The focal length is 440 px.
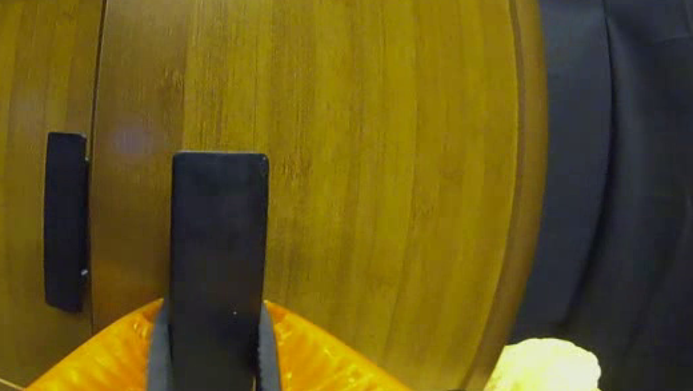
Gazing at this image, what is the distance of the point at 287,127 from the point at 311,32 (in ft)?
0.156

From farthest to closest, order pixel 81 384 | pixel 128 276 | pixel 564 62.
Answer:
pixel 564 62
pixel 128 276
pixel 81 384

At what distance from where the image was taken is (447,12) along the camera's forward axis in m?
0.208

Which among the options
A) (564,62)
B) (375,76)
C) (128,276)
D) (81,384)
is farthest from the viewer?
(564,62)

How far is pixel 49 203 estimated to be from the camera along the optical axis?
236 mm

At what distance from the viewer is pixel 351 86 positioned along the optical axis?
0.184 metres

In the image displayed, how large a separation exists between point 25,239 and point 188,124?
0.241m

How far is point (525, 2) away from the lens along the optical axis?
24.4 cm

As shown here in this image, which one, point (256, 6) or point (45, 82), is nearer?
point (256, 6)

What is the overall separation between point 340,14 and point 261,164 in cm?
9.8

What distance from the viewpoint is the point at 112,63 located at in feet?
0.421

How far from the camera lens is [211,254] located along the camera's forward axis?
0.402ft

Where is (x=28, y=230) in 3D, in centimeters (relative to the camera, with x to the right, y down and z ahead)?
(-24.4, 4.4, 27.0)

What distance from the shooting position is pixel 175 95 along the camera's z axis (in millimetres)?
143

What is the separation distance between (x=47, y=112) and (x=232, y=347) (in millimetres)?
258

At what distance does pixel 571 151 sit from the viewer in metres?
0.958

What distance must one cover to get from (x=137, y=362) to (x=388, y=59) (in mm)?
173

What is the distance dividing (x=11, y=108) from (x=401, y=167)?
0.965 ft

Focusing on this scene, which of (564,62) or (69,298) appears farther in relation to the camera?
(564,62)

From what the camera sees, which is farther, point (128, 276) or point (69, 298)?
point (69, 298)

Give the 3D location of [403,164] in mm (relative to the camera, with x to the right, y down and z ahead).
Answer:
(28, -16, 208)

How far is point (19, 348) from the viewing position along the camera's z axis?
295mm

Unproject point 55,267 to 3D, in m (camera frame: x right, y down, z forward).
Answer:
(-0.196, 0.069, 0.248)
